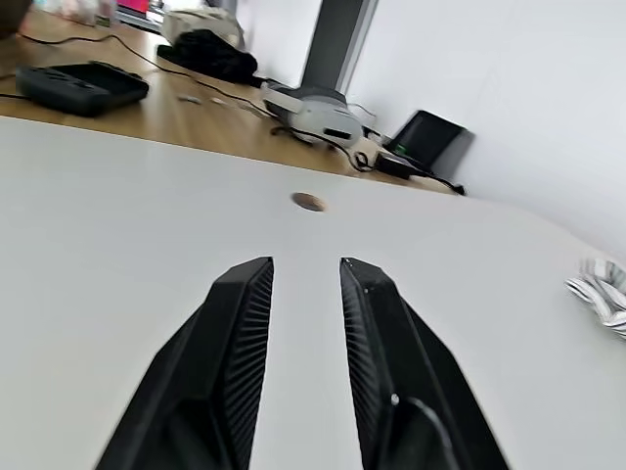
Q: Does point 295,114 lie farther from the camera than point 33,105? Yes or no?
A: yes
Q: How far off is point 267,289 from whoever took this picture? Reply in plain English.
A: It's roughly 85 mm from the lens.
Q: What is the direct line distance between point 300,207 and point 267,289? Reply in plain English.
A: 285 mm or so.
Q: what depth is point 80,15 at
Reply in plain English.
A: It's about 1100 mm away.
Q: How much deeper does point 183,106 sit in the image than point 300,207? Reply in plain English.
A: The gap is 207 mm.
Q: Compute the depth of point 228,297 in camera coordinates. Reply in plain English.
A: The depth is 69 mm.
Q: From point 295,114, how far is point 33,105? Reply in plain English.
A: Straight line: 432 mm.
